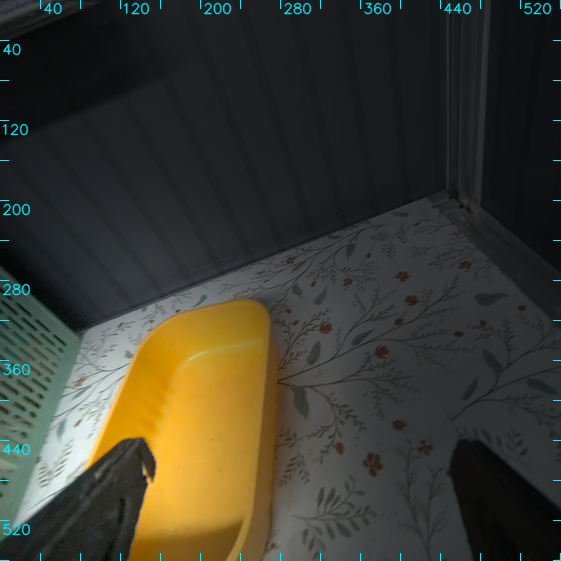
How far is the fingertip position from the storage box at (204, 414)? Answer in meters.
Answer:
around 0.310 meters
